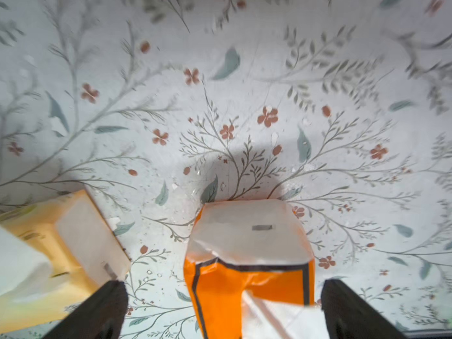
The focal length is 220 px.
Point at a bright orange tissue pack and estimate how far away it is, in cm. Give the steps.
Location: (248, 249)
Edge pixels: (186, 285), (314, 279)
Span in the image = sqrt((314 - 186)**2 + (285 - 279)**2) = 128 px
True span ~ 8.6 cm
Distance = focal length * true span / span in the image = 220 * 8.6 / 128 = 14.8 cm
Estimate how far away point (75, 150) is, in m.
0.19
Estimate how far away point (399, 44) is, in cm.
15.8
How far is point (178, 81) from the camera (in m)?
0.17
